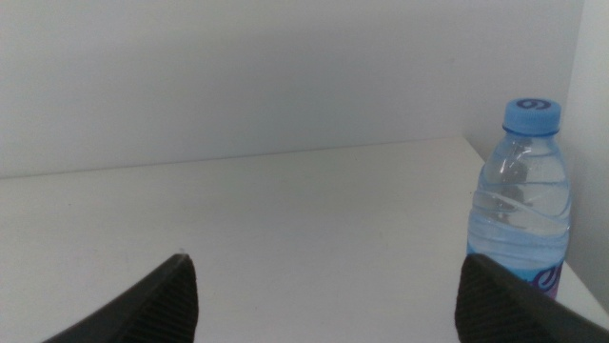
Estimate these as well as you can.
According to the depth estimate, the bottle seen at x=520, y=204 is 27cm from the camera.
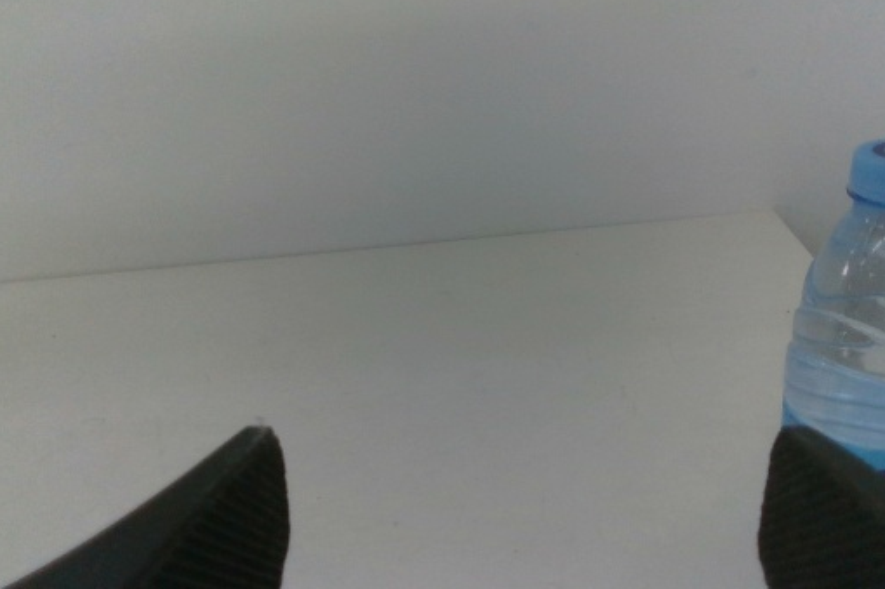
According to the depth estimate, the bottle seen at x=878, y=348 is 27cm from the camera.
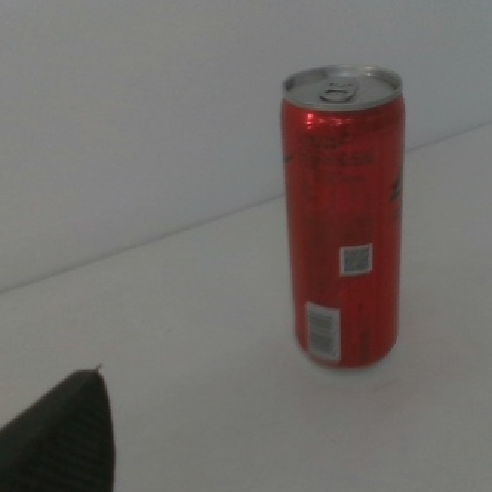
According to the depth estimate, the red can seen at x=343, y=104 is 28cm from the camera.
